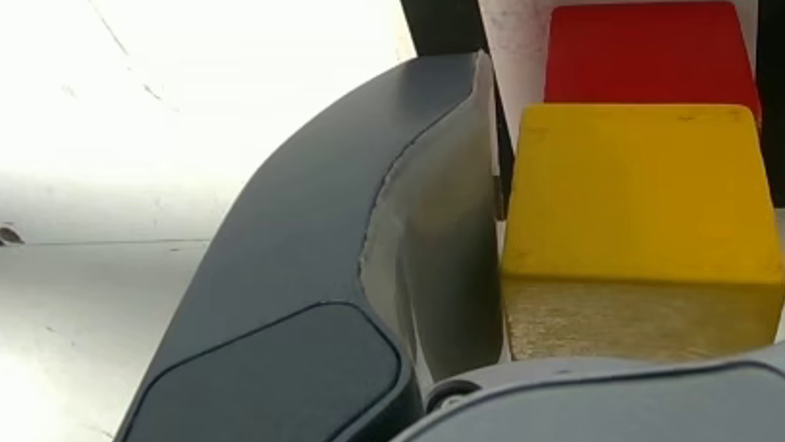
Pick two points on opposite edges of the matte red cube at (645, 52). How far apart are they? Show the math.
Physical span ≈ 4.1 cm
Opposite edges: (548, 43), (750, 63)
Apparent span = sqrt((750 - 548)^2 + (63 - 43)^2) = 203 px
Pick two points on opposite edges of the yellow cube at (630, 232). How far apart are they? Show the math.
Physical span ≈ 4.0 cm
Opposite edges: (506, 232), (776, 232)
Apparent span = 776 - 506 = 270 px
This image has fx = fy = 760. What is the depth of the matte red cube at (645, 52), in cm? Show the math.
Distance = focal length * physical span / apparent span = 760 * 4.1 / 203 = 15.3 cm
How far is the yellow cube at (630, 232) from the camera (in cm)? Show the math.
Distance = focal length * physical span / apparent span = 760 * 4.0 / 270 = 11.3 cm
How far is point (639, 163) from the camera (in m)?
0.124
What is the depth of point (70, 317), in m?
0.289
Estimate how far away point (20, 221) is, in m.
0.251
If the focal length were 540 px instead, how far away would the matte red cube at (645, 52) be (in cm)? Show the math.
Distance = focal length * physical span / apparent span = 540 * 4.1 / 203 = 10.9 cm
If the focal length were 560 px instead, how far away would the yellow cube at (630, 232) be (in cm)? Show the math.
Distance = focal length * physical span / apparent span = 560 * 4.0 / 270 = 8.3 cm
